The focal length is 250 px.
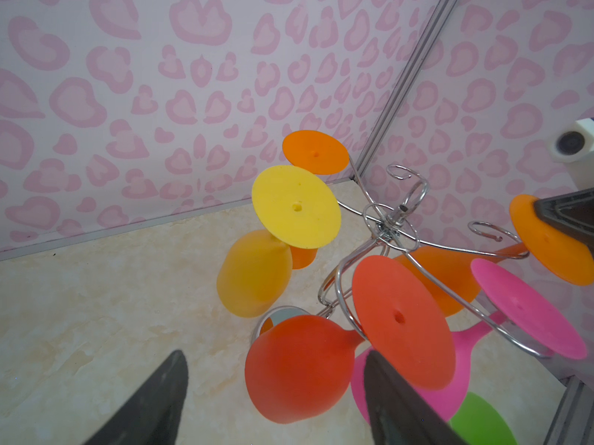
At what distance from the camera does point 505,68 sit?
62.2 centimetres

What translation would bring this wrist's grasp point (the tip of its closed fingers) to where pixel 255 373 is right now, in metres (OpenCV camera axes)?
(-0.029, 0.081, 0.135)

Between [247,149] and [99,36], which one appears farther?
[247,149]

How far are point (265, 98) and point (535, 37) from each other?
1.905 feet

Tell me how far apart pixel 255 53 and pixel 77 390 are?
595 mm

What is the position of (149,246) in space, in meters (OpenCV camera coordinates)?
(-0.315, 0.048, 0.503)

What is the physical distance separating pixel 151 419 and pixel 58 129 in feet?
1.60

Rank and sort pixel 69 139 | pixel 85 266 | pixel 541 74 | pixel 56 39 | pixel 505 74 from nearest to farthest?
pixel 56 39 < pixel 69 139 < pixel 85 266 < pixel 541 74 < pixel 505 74

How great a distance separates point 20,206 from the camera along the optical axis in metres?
0.39

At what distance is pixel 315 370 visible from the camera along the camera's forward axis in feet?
0.63

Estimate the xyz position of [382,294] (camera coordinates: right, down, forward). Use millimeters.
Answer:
(52, 42, 161)

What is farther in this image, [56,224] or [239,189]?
[239,189]

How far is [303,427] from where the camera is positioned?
0.39 meters

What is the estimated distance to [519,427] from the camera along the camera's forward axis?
20.10 inches

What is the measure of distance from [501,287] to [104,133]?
56.1 centimetres

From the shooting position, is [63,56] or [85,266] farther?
[85,266]

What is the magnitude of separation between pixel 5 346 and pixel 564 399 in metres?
1.04

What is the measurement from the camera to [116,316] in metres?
0.40

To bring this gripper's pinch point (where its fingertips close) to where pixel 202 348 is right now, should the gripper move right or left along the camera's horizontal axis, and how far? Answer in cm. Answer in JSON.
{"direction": "left", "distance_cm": 15.3}

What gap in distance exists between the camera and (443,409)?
214 mm

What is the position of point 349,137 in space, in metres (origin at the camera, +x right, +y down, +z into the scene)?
(0.161, -0.255, 0.814)

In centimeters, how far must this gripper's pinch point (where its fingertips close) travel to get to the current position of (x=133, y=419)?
4.7

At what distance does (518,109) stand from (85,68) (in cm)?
86.2

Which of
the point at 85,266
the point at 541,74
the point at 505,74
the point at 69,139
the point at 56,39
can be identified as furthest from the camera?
the point at 505,74

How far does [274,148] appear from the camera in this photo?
0.66 m

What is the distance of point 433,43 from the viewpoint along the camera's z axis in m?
0.71

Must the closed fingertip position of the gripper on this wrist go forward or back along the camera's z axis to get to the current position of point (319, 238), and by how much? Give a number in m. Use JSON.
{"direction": "forward", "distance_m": 0.093}
